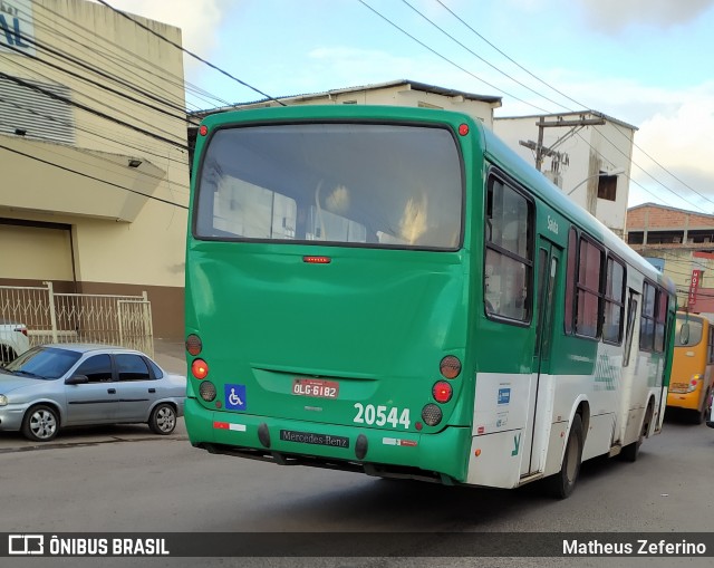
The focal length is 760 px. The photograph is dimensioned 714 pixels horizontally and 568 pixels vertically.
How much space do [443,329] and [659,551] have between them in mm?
3060

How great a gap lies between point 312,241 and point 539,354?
2.52 m

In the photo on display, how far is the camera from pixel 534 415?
23.0ft

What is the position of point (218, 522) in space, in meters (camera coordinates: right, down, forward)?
(-1.20, 2.06, 6.53)

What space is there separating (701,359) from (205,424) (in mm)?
16872

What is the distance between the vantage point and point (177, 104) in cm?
2419

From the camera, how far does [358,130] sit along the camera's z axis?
5.92m

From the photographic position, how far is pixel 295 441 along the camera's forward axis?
577 cm

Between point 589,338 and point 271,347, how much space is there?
442 centimetres

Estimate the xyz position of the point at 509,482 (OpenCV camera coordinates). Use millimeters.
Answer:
(1279, 1668, 6367)

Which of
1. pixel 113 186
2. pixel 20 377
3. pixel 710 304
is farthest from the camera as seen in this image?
pixel 710 304

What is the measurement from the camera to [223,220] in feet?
20.5

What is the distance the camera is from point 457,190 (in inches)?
221

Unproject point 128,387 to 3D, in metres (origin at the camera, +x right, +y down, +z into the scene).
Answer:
(-3.67, 1.67, 12.20)

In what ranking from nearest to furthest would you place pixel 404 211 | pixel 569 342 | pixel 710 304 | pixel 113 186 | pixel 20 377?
pixel 404 211 → pixel 569 342 → pixel 20 377 → pixel 113 186 → pixel 710 304

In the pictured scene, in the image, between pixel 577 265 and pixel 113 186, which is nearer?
pixel 577 265

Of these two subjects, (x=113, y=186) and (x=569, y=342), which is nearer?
(x=569, y=342)

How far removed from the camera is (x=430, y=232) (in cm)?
566

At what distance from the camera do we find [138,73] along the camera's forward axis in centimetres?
2333

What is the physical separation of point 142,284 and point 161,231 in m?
1.83

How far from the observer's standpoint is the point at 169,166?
24.6 m

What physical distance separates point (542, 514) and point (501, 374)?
7.99 feet

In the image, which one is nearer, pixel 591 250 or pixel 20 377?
pixel 591 250
